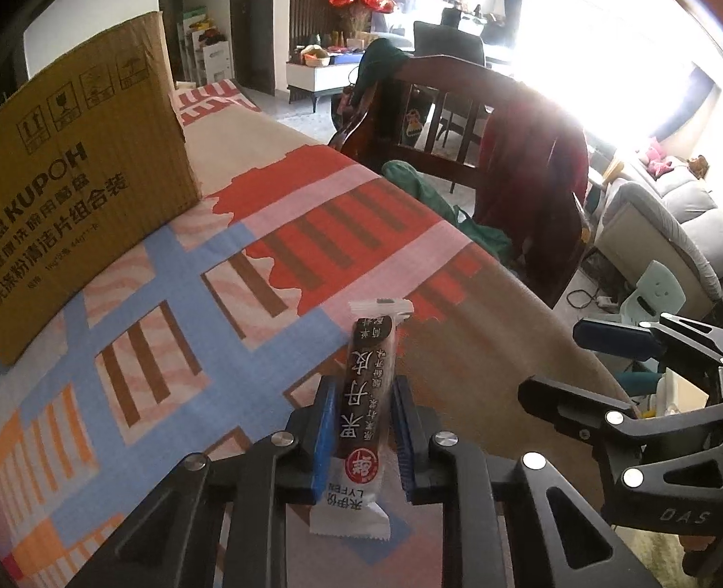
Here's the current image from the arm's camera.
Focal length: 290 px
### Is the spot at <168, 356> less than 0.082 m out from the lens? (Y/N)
N

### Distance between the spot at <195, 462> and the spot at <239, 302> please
approximately 97 mm

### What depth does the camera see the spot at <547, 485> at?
approximately 51 mm

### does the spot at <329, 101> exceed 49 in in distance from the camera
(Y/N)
Y

